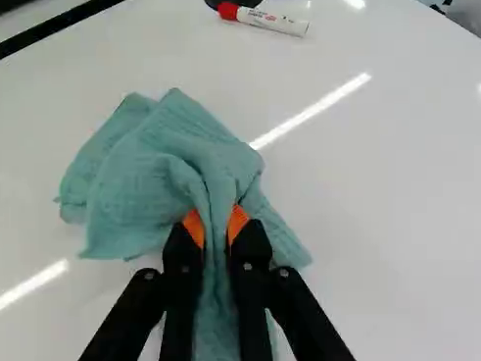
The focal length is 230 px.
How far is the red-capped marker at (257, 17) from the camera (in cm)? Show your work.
Real size ≈ 12.3 cm
Endpoints: (217, 8), (307, 30)
Size in the image = √((307 - 217)² + (30 - 8)²) = 93 px
Depth = focal length · real size / size in the image = 230 · 12.3 / 93 = 30.4 cm
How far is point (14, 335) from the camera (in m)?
0.182
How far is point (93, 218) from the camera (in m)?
0.186
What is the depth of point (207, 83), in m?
0.276
